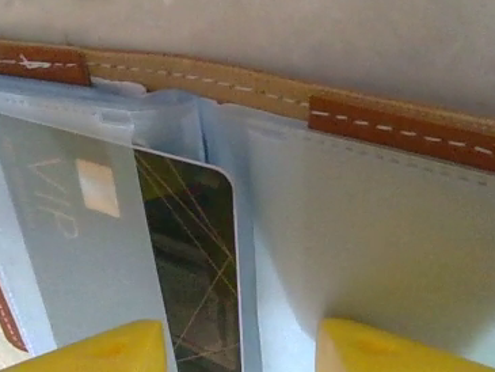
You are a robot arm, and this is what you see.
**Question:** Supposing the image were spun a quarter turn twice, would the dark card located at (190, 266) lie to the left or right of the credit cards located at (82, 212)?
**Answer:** left

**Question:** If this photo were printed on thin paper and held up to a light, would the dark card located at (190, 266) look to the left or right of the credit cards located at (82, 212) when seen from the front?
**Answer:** right

